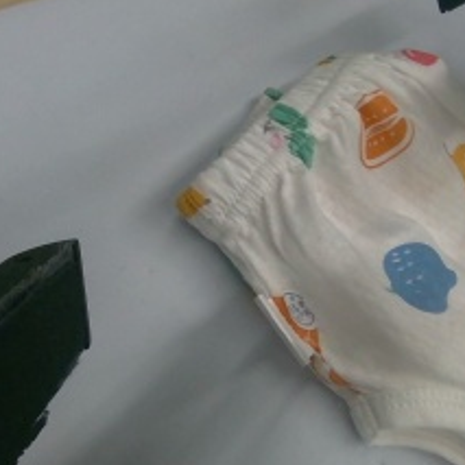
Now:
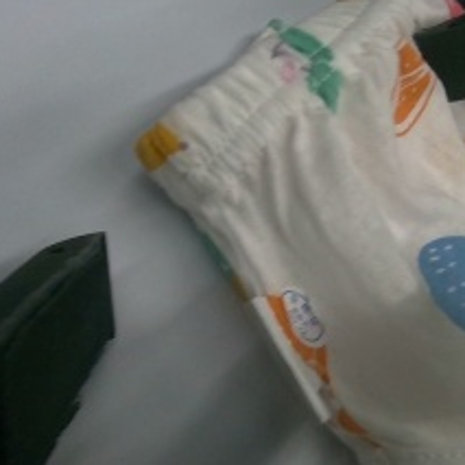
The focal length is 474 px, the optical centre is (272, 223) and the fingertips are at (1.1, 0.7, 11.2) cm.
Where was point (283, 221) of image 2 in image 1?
[278, 246]
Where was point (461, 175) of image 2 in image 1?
[428, 195]
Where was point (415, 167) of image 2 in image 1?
[383, 194]
